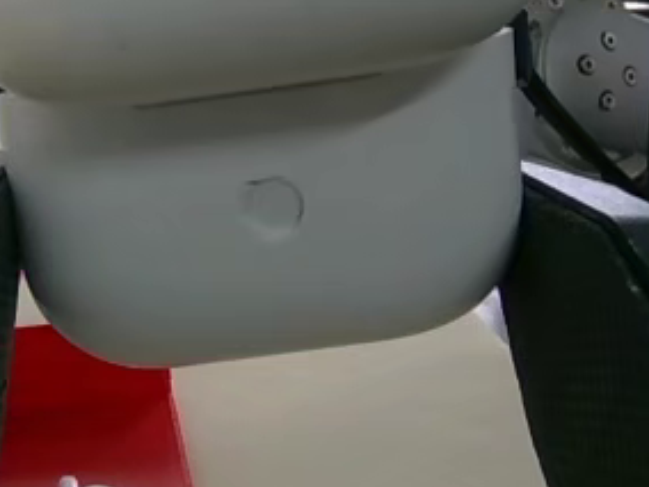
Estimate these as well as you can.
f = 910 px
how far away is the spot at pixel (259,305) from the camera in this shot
Approximately 88 mm.
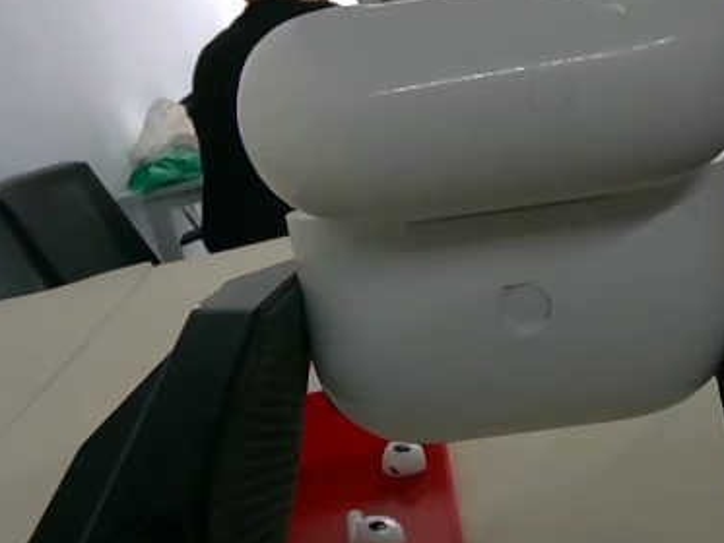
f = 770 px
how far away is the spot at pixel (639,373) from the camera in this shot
Approximately 82 mm.
